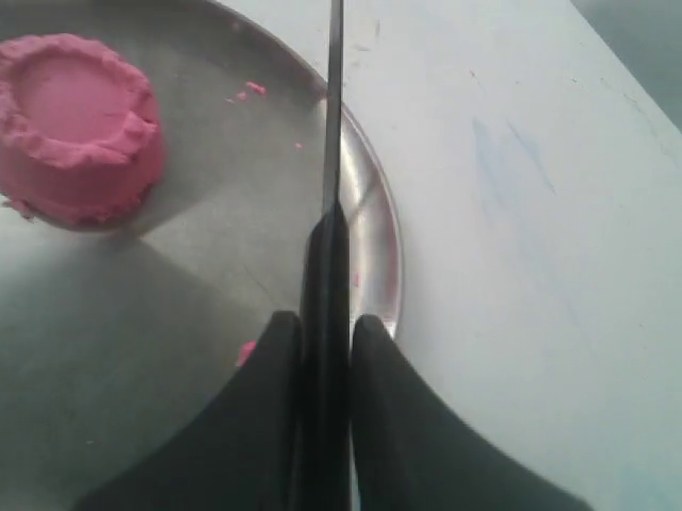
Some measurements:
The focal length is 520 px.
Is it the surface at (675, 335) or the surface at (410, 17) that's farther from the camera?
the surface at (410, 17)

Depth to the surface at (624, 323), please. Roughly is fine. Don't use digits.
twenty-nine centimetres

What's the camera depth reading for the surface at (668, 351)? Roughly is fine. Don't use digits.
twenty-nine centimetres

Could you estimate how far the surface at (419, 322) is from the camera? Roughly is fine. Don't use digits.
twenty-six centimetres

